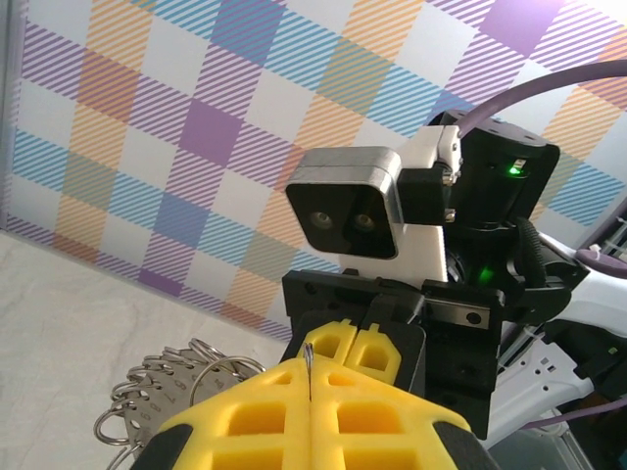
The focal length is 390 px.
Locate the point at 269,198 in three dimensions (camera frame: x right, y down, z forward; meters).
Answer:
(-0.067, -0.067, 0.683)

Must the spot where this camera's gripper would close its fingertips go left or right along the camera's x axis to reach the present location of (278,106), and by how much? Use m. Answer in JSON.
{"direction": "left", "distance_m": 0.047}

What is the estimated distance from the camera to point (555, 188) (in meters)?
0.644

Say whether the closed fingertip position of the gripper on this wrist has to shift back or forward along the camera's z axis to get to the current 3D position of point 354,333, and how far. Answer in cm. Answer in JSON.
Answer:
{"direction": "forward", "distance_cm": 6.1}

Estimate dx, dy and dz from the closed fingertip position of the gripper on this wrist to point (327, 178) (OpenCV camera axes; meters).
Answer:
(0.006, -0.056, 0.049)

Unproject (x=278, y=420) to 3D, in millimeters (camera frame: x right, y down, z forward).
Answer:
(-5, 34, 72)

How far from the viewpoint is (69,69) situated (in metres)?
0.606

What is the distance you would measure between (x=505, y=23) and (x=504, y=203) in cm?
46.8

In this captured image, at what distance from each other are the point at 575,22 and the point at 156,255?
78.1 centimetres

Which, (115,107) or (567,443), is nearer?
(115,107)

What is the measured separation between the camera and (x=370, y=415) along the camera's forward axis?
0.073m

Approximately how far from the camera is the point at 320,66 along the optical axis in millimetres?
583

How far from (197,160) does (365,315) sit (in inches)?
22.41

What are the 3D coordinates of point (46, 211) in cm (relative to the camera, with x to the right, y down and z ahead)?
(-49.4, -4.8, 71.9)

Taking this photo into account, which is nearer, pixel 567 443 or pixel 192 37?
pixel 192 37

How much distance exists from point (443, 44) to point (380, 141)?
0.539 feet

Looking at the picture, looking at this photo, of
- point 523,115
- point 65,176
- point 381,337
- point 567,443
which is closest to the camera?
point 381,337

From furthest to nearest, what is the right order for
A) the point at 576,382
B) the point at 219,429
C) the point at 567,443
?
the point at 567,443 > the point at 576,382 > the point at 219,429

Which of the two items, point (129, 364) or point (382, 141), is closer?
point (129, 364)

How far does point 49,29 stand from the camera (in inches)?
22.92

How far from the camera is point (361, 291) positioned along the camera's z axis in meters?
0.174

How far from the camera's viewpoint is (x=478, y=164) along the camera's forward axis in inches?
7.94

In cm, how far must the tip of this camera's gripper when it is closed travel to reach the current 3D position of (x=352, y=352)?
5.9

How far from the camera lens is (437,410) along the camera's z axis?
0.221 feet

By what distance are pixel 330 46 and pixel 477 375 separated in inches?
20.95

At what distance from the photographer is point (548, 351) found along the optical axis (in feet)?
1.386

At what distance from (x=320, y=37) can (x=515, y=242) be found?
455mm
